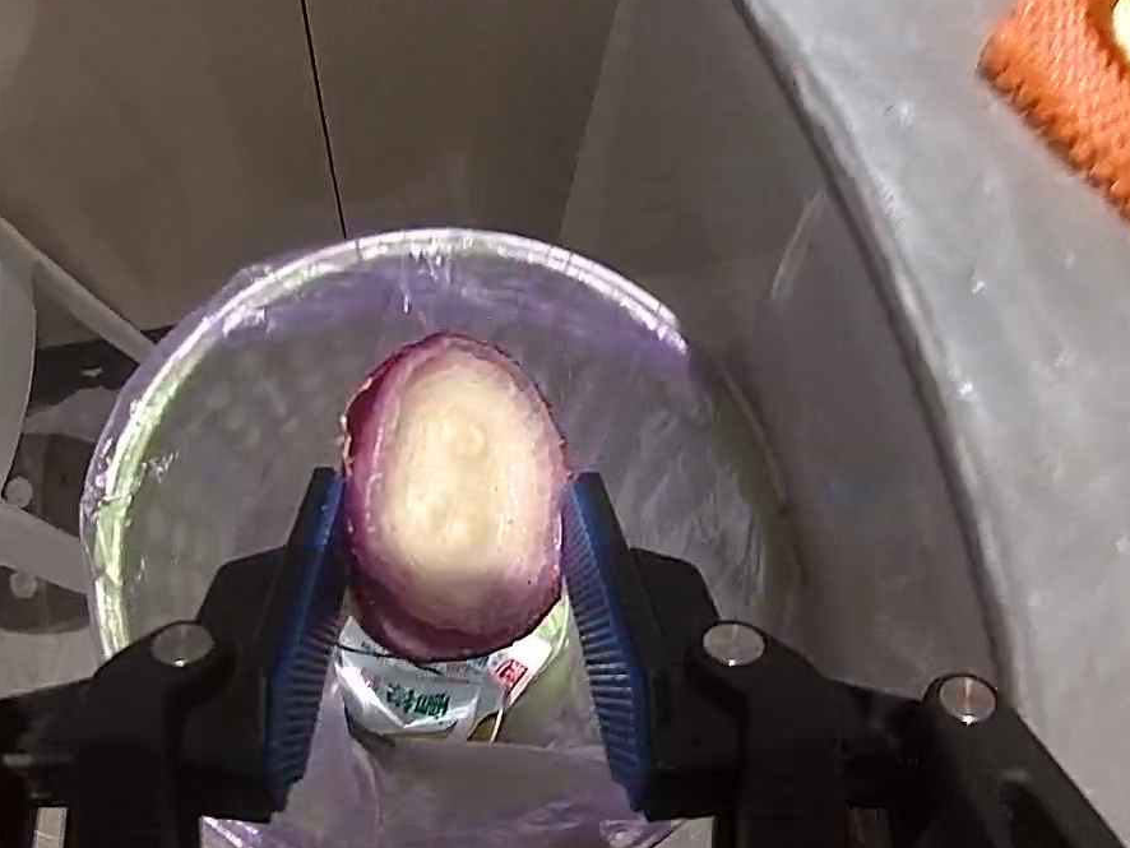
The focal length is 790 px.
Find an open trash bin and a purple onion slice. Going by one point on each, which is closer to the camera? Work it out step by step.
Open trash bin: pixel (239, 339), depth ~ 30.7 cm
Purple onion slice: pixel (455, 492), depth ~ 10.9 cm
Depths: 10.9 < 30.7
Closer: purple onion slice
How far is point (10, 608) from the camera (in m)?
0.760
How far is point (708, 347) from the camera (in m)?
0.338
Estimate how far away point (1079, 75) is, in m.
0.154
